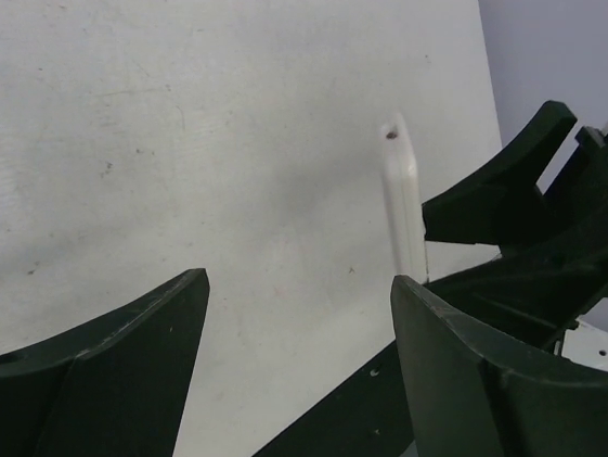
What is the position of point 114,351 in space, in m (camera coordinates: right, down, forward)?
(-0.037, 0.024, 0.084)

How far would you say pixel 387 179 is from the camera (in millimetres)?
188

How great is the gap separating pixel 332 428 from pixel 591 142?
1.146 feet

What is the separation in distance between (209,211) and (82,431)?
28.1 cm

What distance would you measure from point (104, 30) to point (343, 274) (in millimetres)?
299

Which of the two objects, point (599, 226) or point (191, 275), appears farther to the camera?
point (599, 226)

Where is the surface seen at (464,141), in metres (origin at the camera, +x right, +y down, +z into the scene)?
(0.238, -0.128, 0.627)

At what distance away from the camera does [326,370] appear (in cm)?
43.0

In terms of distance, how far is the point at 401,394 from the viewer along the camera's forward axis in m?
0.509

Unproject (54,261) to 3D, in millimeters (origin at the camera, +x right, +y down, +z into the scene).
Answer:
(-160, 21, 274)

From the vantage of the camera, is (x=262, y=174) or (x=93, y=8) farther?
(x=262, y=174)

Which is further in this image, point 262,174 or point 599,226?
point 262,174

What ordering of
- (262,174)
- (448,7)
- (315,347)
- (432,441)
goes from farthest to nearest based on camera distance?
(448,7), (315,347), (262,174), (432,441)

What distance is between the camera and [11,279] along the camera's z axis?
25.8cm

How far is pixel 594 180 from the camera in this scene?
0.212 m

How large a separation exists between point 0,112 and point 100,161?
0.061 meters

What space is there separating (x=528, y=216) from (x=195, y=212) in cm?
23.8

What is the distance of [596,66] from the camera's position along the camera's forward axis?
0.609m

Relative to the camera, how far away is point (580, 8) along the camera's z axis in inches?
23.70

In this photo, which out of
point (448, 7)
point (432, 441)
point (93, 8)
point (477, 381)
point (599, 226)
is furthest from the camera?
point (448, 7)

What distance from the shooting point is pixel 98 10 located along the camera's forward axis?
0.295 meters

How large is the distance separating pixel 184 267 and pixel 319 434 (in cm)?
22.3

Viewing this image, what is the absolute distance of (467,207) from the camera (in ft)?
0.863
